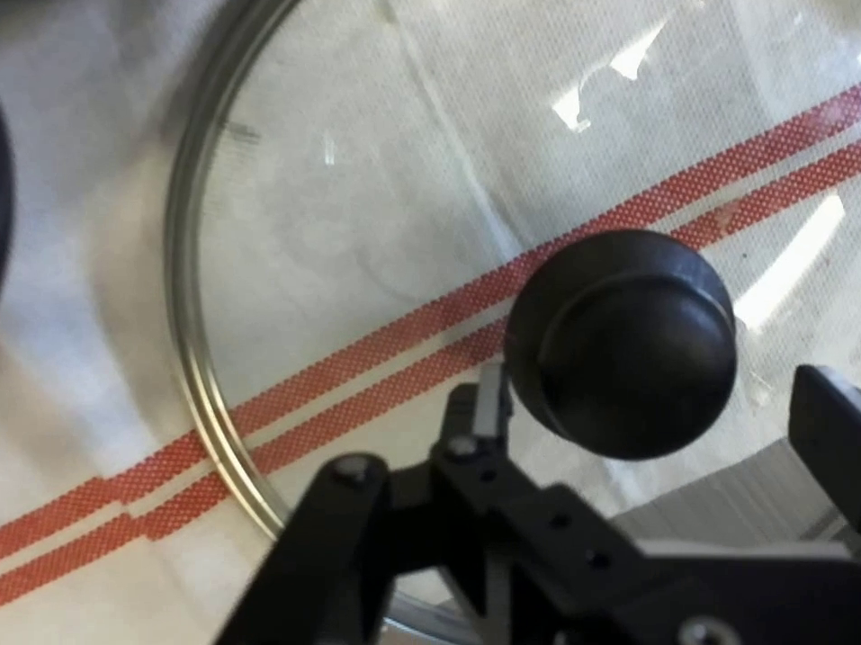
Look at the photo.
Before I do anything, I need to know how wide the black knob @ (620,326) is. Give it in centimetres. 5.7 centimetres.
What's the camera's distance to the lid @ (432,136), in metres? 0.187 metres.
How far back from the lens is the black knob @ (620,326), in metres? 0.152 metres.
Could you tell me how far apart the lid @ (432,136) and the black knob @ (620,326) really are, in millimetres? 81 millimetres.
